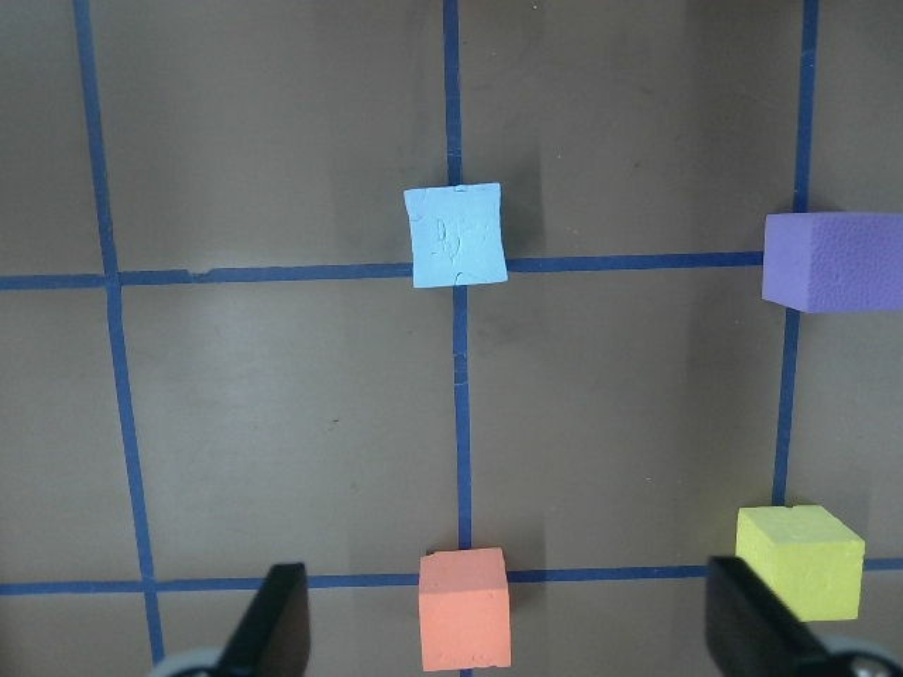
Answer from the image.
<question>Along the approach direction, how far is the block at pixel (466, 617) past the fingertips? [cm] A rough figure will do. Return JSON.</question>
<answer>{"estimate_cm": 27}</answer>
